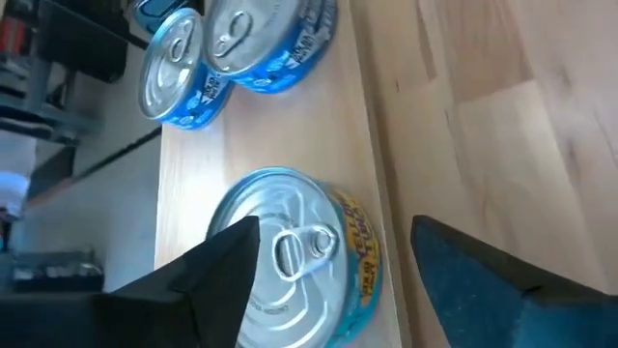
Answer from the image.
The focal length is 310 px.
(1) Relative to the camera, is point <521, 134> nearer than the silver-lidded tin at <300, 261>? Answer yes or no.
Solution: no
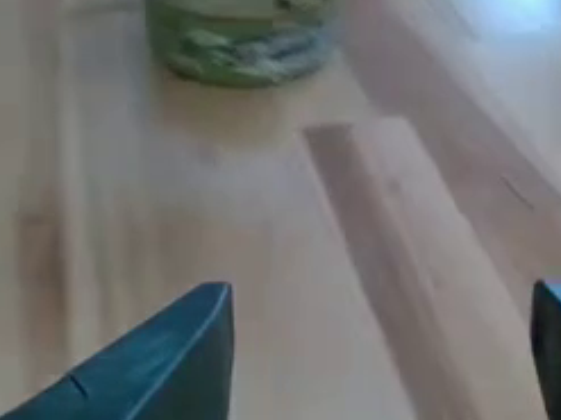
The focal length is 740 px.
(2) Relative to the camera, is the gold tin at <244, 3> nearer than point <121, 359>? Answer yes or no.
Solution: no
